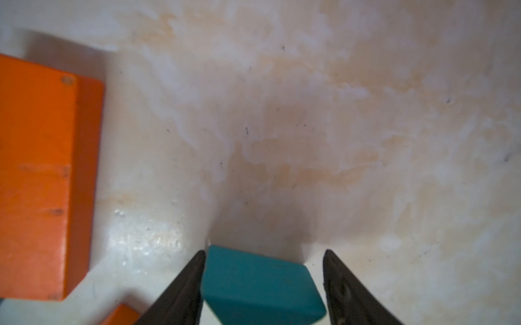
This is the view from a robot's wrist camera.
1. Determine, in the wrist camera frame, whether the TCP must shift up or down to point straight at the orange block at (51, 102).
Options: up | down
up
2. Can you confirm the orange block at (51, 102) lies to the right of the end effector?
Options: No | Yes
No
